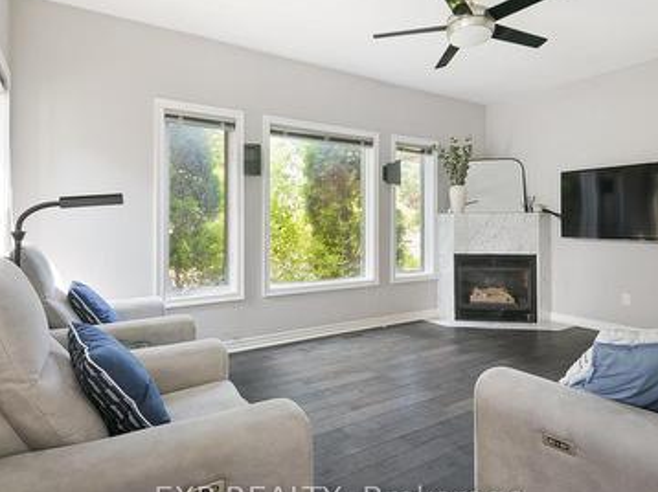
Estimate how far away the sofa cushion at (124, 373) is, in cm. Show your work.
Edges: (75, 322), (144, 429)
True size: about 36.2 cm
Size in pixels = sqrt((144 - 75)^2 + (429 - 322)^2) = 127 px
Focal length: about 430 px
Distance = focal length * true size / size in pixels = 430 * 36.2 / 127 = 122.6 cm
